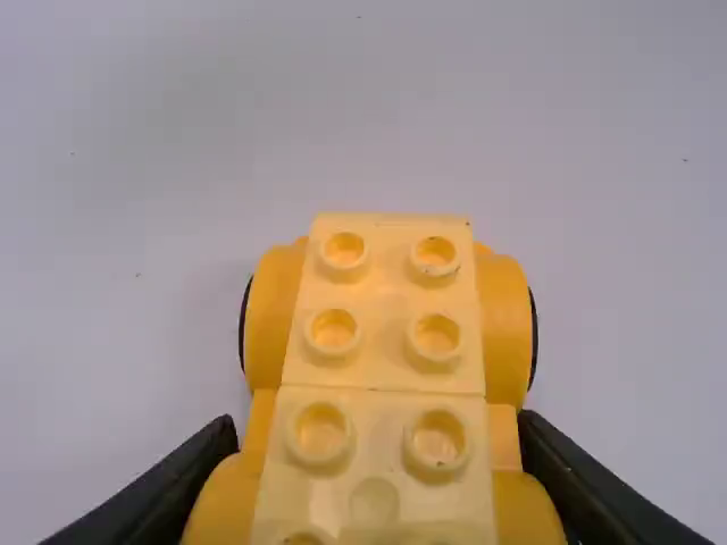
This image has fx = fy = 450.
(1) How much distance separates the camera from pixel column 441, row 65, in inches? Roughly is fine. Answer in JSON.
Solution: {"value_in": 7}
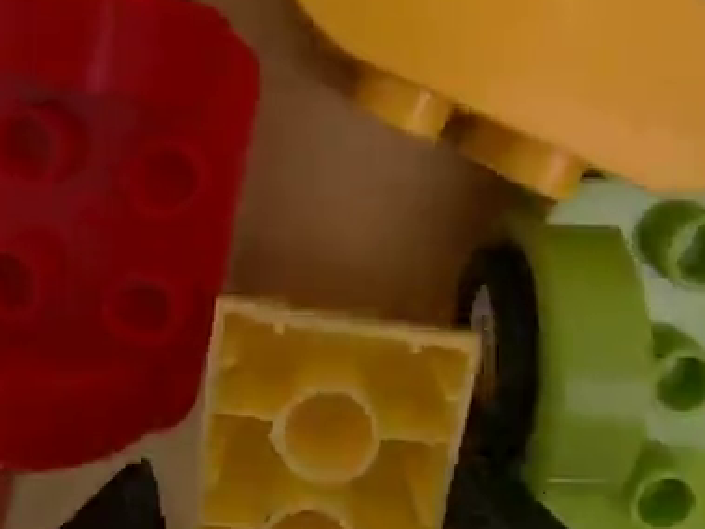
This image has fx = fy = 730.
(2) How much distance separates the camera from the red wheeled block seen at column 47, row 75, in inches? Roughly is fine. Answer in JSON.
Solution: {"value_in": 3}
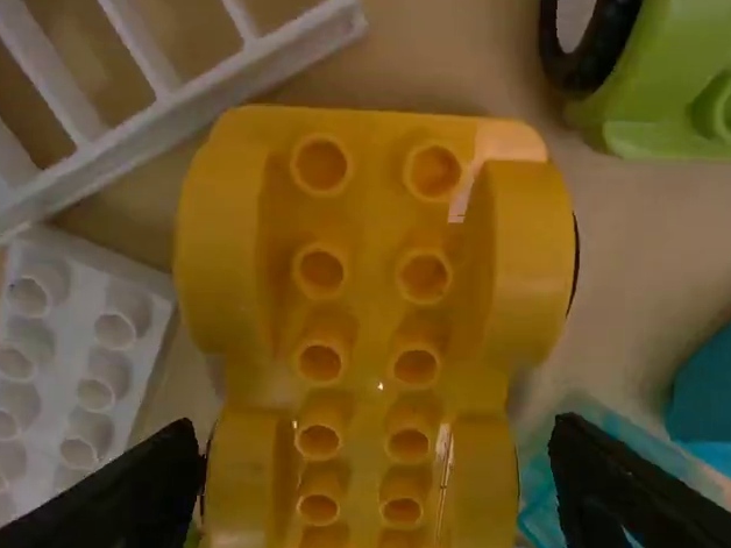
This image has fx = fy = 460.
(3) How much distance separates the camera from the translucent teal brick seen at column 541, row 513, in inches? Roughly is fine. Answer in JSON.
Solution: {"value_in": 4}
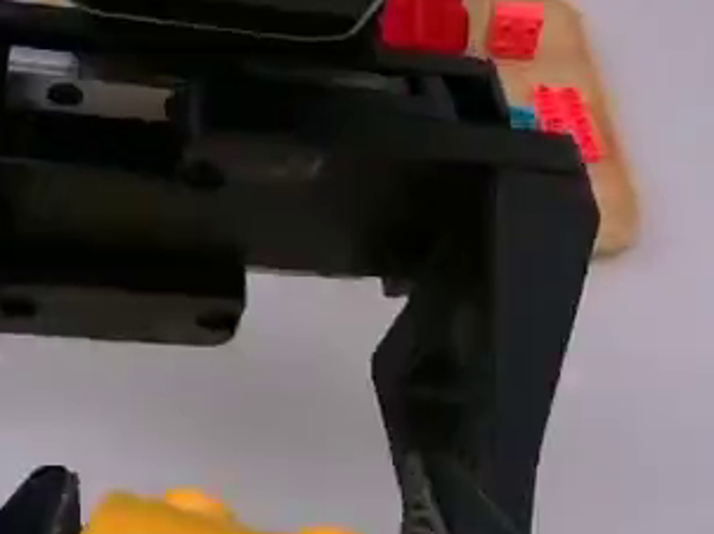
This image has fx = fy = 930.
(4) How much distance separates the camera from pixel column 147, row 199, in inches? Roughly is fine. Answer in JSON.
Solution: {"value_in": 6}
